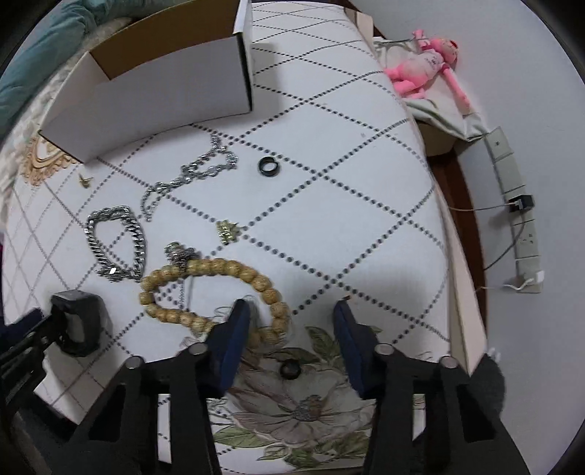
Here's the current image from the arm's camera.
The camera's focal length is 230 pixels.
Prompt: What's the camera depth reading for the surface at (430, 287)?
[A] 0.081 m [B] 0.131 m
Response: B

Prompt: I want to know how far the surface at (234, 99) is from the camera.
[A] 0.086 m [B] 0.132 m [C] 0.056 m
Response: B

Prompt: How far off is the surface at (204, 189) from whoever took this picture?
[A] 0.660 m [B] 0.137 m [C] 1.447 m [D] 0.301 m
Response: B

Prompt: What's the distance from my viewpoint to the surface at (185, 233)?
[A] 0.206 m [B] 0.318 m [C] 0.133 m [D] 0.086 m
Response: C

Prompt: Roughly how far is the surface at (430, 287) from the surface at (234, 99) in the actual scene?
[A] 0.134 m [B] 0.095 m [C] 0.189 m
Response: C

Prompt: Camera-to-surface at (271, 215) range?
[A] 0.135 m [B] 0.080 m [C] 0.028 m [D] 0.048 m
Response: A

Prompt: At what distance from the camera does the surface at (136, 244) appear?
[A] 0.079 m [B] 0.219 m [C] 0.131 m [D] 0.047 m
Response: C

